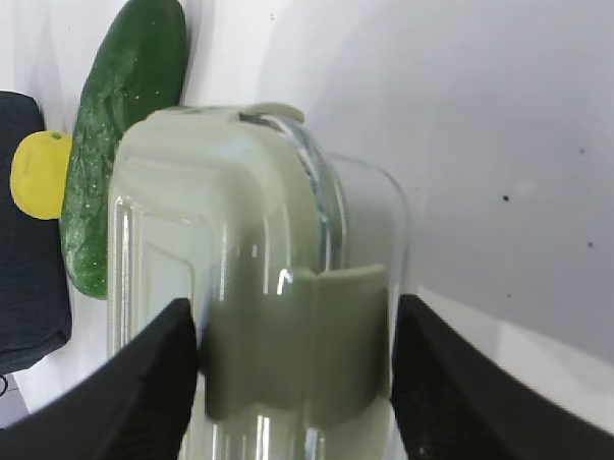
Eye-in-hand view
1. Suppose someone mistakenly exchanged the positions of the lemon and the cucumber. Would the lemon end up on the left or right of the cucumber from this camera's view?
Right
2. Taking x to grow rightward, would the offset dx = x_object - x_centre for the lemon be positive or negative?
Negative
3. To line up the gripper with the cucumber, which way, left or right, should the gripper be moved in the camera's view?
Left
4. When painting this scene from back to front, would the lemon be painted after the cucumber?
No
